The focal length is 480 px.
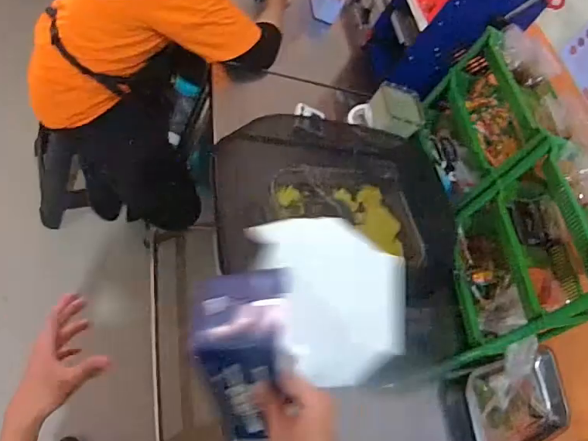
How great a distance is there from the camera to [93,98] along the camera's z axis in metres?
1.009

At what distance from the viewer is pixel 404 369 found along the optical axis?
0.890m

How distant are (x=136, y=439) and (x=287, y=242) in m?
1.015

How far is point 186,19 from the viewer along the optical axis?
867mm

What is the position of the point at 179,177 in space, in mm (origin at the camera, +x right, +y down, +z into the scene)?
(-374, -140, 1522)

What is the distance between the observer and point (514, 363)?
798mm

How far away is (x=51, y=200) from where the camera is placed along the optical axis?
1364 mm

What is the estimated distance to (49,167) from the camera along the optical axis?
1.280m

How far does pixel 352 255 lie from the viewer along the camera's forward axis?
527 mm

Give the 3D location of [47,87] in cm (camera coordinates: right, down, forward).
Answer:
(-59.1, -31.0, 99.8)

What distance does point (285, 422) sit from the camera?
439 mm

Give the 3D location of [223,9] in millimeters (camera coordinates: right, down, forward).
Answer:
(-137, -416, 869)

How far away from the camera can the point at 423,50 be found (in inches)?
40.44

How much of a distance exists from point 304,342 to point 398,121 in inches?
23.13
